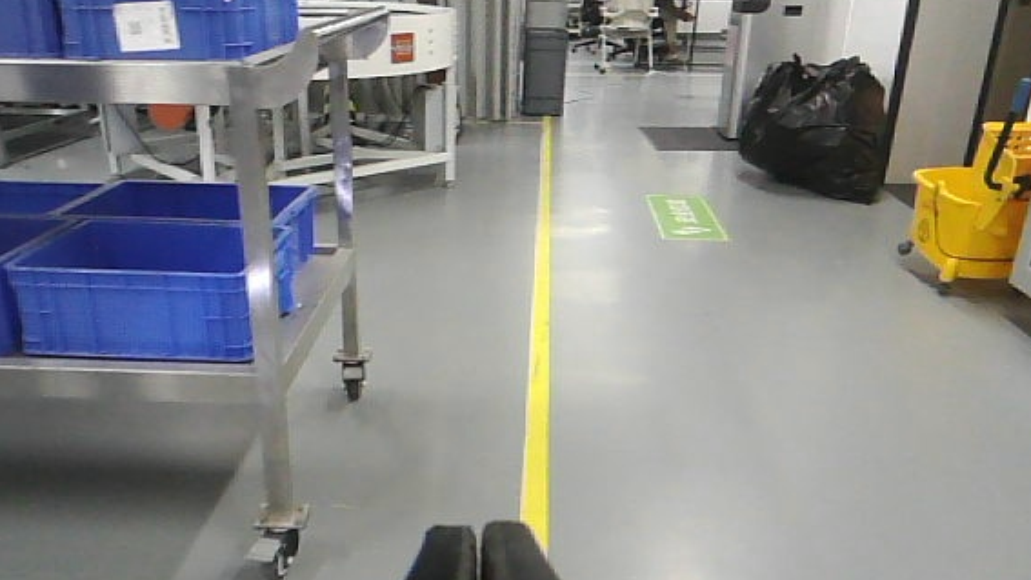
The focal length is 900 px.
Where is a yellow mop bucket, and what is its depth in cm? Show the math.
Pixel: (966, 224)
Edge pixels: (957, 281), (988, 122)
Apparent size = sqrt((988 - 957)^2 + (281 - 122)^2) = 162 px
Real size: about 51.6 cm
Distance = focal length * real size / apparent size = 900 * 51.6 / 162 = 286.7 cm
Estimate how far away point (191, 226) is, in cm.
179.7
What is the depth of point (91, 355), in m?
1.592
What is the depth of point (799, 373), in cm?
248.0
